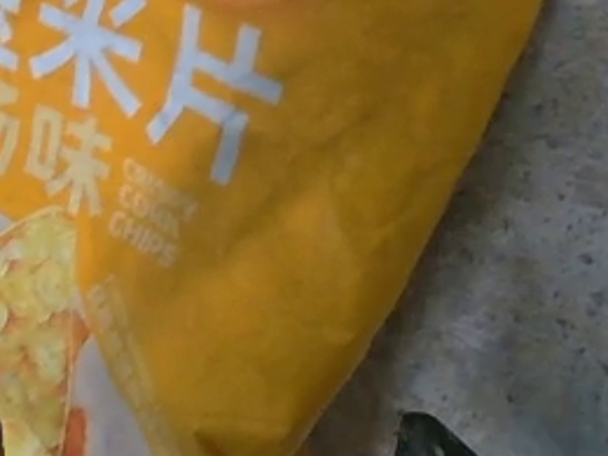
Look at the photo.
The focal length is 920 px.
| the yellow-orange packet at (127,38) depth estimate | 9.8 centimeters |
| camera depth of point (3,237) | 11.1 centimeters |
| distance from camera to point (415,188) | 9.8 centimeters |
| point (405,97) camera depth | 9.4 centimeters |
| point (267,417) distance to camera | 10.6 centimeters |
| depth reading for point (438,365) | 11.3 centimeters |
| distance from camera to point (298,309) | 10.2 centimeters |
| point (256,375) camera range | 10.4 centimeters |
